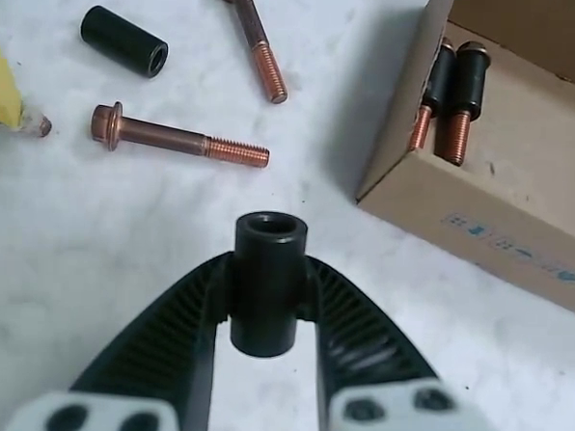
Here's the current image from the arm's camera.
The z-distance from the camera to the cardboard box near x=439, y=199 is 167 millimeters.
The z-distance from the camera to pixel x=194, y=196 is 182 millimeters.
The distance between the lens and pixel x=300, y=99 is 212 millimeters.
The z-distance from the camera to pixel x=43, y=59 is 193 millimeters.
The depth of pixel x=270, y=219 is 131 millimeters.
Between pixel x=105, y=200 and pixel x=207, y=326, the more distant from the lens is pixel x=105, y=200.
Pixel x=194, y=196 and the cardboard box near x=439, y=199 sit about 98 millimeters from each other.
